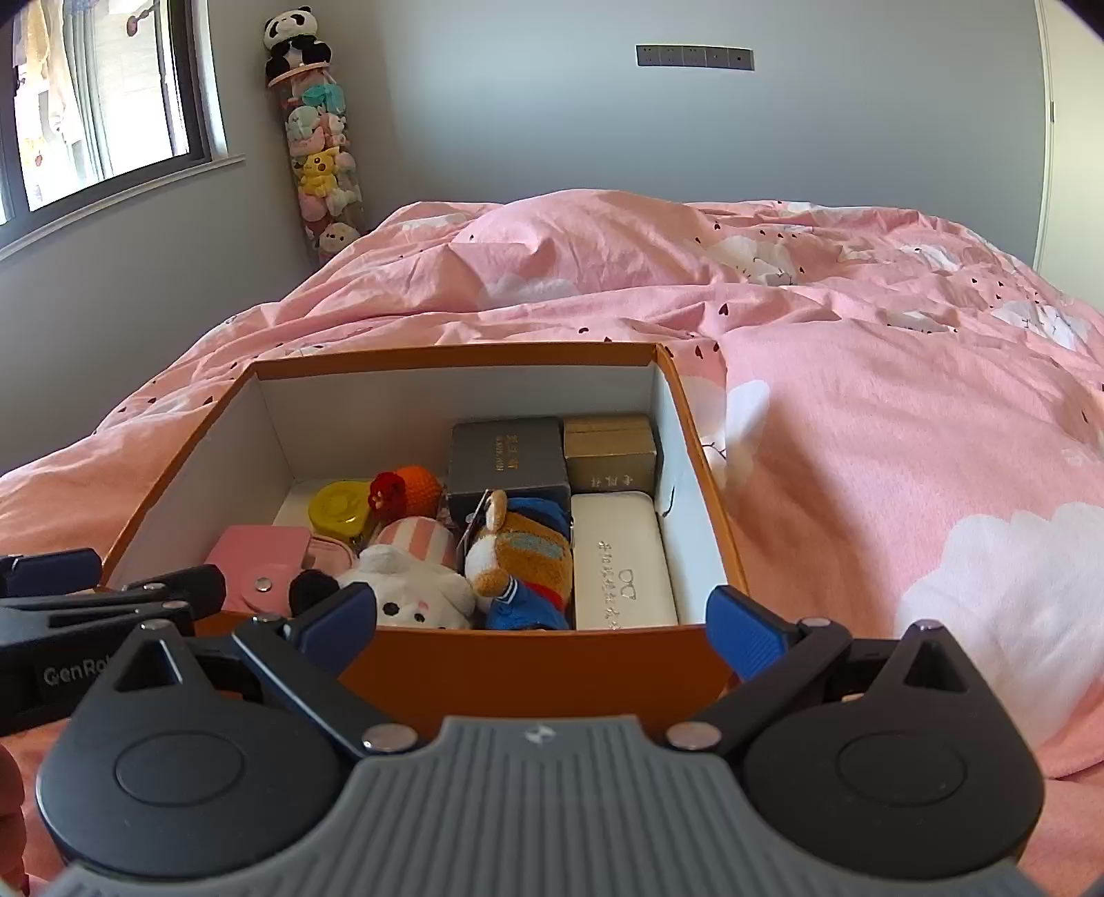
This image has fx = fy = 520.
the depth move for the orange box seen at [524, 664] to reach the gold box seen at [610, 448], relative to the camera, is farther
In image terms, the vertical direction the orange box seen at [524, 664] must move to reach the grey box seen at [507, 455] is up.
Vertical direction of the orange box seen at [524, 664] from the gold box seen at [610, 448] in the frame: down
